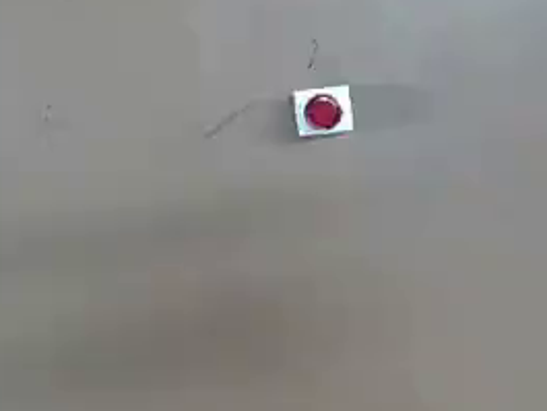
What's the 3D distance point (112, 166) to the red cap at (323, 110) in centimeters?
Just about 17.7 centimeters.

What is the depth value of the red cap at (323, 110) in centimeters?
49.7 centimeters or so.

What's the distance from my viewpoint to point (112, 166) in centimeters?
58.9 centimeters.

